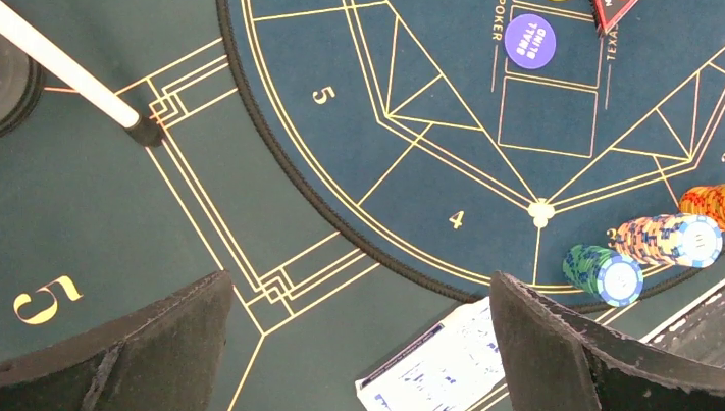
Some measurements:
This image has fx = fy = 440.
Operator: Would you say the point at <638, 344> or the point at <11, 83> is farther from the camera?
Robot: The point at <11, 83>.
Operator: The point at <203, 27> closer than 580 mm to the lens? True or false?
Robot: True.
Operator: How far does the point at <714, 110> lie from the point of view of this shot? No need to be exact.
Robot: 394 mm.
Operator: Give me the depth of the point at <566, 218>. No need to be exact.
Robot: 377 mm.
Operator: distance camera the point at <694, 312>
No need to be exact.
Robot: 395 mm.
Operator: For this image, determine the depth of the point at <246, 170>. No need to be exact.
Robot: 352 mm.
Operator: Say how far the point at <694, 312> is from the point at <203, 27>. No need to be exact.
Robot: 504 mm.
